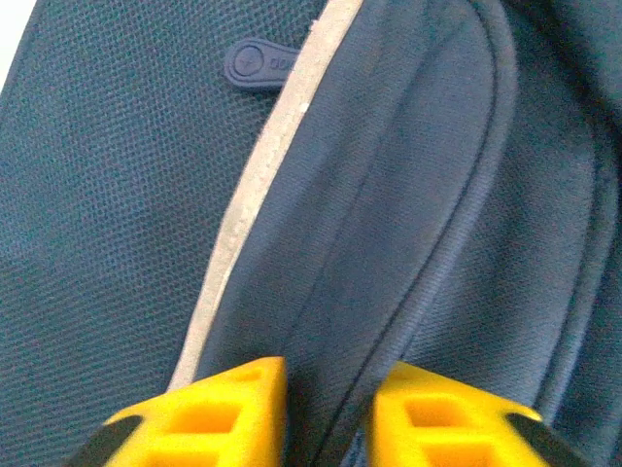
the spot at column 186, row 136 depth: 107 mm
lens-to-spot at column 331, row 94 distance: 93 mm
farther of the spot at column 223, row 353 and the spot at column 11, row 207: The spot at column 11, row 207
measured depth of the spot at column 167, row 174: 107 mm
